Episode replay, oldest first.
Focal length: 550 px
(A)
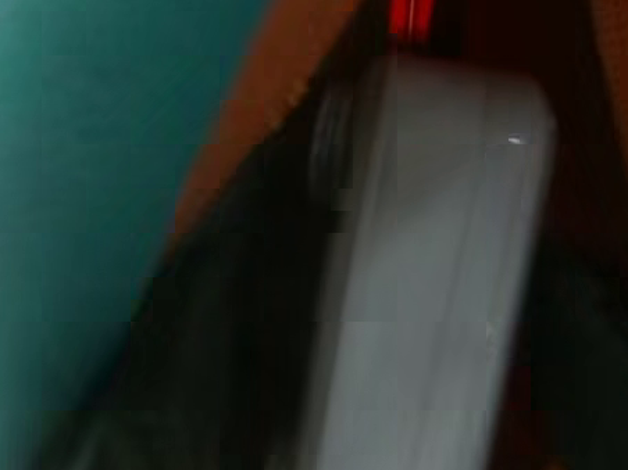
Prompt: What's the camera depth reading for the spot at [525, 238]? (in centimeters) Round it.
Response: 7

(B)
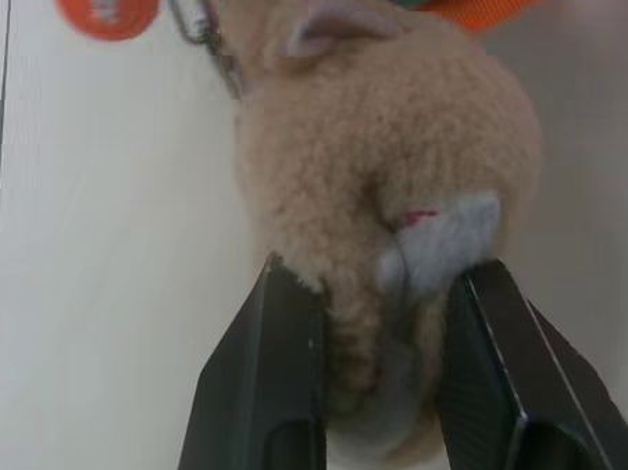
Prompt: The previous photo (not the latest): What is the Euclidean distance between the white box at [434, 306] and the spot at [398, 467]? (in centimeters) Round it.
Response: 2

